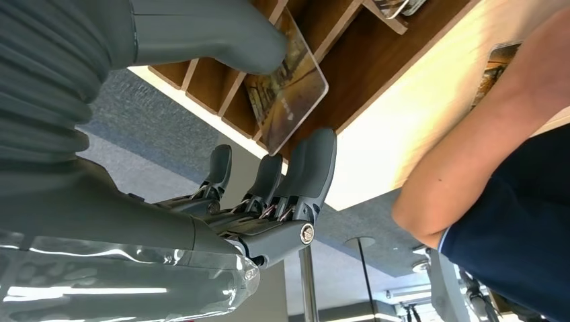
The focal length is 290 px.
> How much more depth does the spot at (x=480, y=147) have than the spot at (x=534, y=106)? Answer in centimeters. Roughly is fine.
5 centimeters
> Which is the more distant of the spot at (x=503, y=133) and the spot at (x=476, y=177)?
the spot at (x=476, y=177)
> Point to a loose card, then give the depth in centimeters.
(x=494, y=70), 28 centimeters
